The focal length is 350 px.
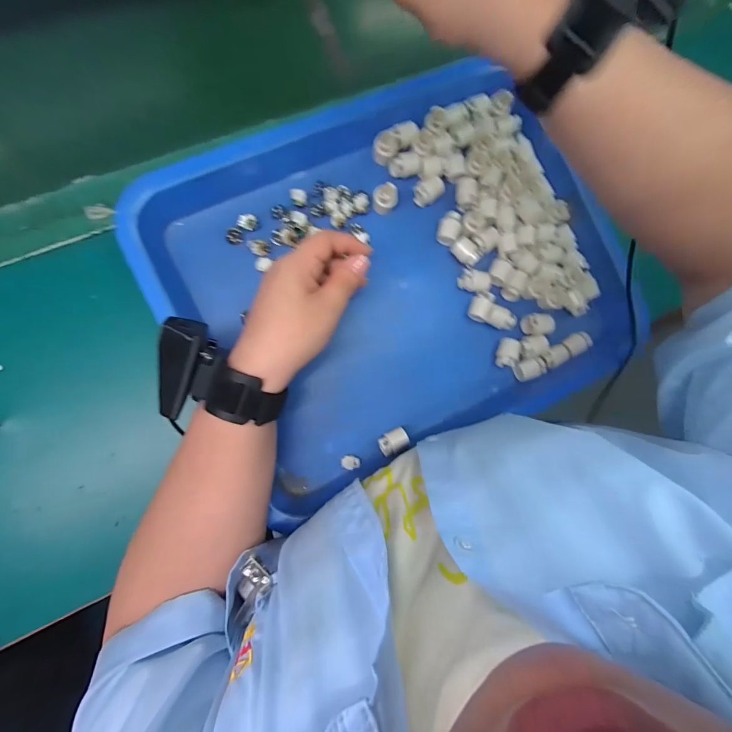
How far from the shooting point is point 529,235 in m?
0.368

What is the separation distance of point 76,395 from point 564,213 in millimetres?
550

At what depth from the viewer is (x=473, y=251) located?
0.354 meters

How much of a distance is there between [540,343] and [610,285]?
0.103m

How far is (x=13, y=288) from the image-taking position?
0.326 metres

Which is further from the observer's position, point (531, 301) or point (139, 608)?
point (531, 301)

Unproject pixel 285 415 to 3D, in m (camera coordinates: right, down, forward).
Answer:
(-0.078, 0.048, 0.342)

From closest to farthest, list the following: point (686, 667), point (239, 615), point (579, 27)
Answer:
point (686, 667) → point (579, 27) → point (239, 615)

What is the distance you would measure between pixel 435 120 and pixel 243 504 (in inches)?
15.65

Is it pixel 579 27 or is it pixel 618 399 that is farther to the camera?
pixel 618 399

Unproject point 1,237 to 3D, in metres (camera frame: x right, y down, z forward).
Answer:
(-0.325, -0.115, 0.316)

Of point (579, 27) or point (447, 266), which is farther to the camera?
point (447, 266)

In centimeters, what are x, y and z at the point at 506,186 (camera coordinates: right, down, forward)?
(14.5, -18.5, 36.6)

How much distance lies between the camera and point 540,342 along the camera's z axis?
0.366 metres

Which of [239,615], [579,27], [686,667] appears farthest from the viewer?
[239,615]

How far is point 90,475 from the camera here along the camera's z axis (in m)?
0.403

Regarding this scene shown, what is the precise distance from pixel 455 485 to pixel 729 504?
0.424ft

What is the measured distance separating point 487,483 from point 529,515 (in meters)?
0.031

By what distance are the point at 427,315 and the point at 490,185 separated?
0.147 m

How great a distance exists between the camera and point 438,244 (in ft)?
1.196

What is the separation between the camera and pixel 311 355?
0.837ft

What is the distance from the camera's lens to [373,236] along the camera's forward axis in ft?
1.168

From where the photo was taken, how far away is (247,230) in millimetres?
341
